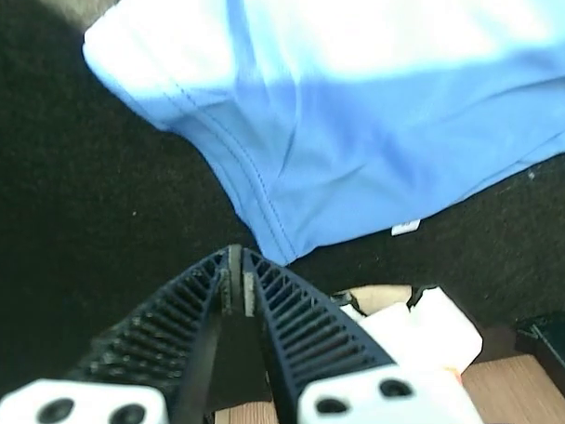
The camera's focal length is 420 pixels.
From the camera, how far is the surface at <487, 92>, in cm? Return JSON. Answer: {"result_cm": 20.2}
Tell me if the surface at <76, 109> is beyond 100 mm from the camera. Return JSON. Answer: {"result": true}
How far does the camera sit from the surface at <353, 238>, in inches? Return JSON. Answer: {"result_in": 10.0}
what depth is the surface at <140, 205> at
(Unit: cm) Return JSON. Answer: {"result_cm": 20.7}
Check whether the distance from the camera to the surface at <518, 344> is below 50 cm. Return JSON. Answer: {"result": true}
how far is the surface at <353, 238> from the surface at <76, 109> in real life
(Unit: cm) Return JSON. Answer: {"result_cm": 16.2}
